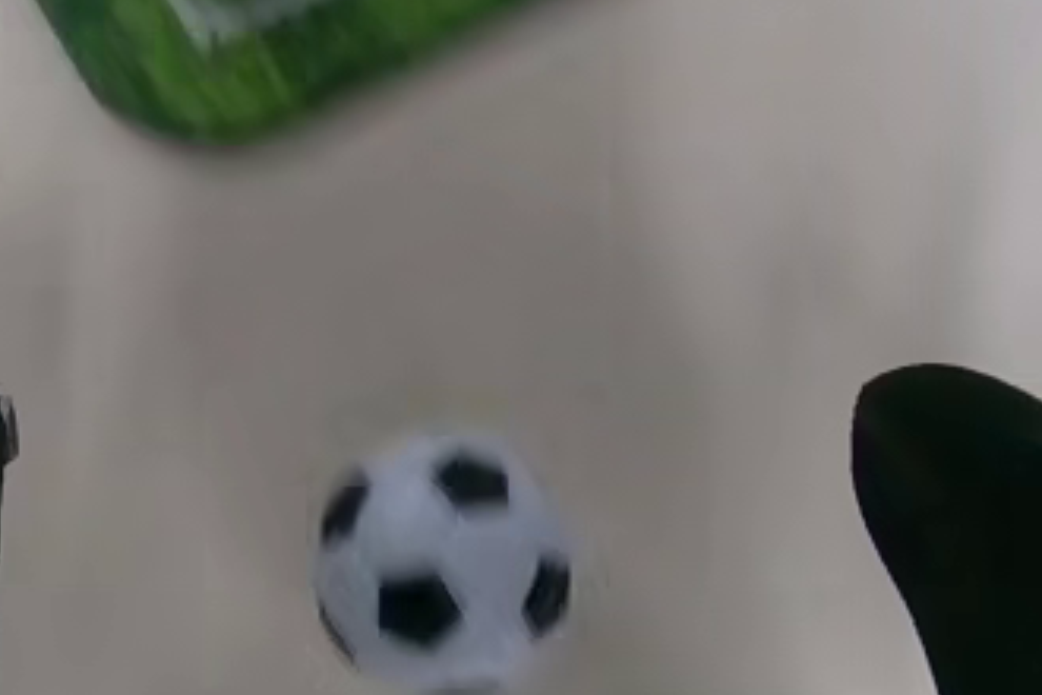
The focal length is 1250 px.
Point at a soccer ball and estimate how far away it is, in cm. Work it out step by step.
Pixel: (446, 548)
Opposite edges: (317, 567), (569, 567)
Size in pixels = 569 - 317 = 252 px
Actual size ≈ 2.3 cm
Distance from the camera = focal length × actual size / size in pixels = 1250 × 2.3 / 252 = 11.4 cm
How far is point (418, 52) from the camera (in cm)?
14.1
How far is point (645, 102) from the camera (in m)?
0.14
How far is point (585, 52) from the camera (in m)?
0.14
